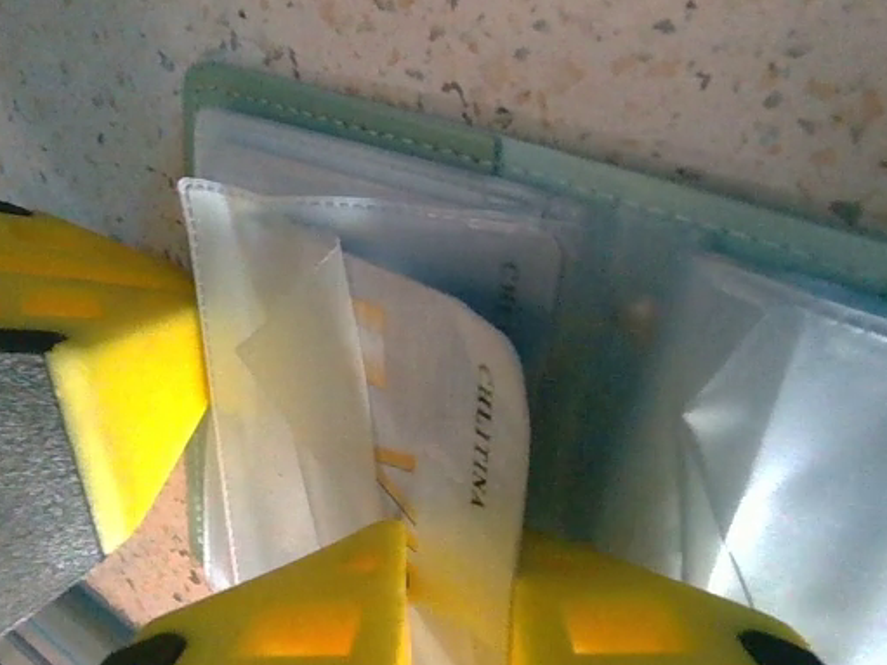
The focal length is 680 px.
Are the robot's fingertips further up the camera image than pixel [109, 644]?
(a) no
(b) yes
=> (b) yes
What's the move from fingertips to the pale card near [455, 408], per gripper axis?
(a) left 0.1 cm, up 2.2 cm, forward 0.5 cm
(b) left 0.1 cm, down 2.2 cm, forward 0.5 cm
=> (a) left 0.1 cm, up 2.2 cm, forward 0.5 cm
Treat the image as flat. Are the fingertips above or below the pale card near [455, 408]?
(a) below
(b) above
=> (a) below
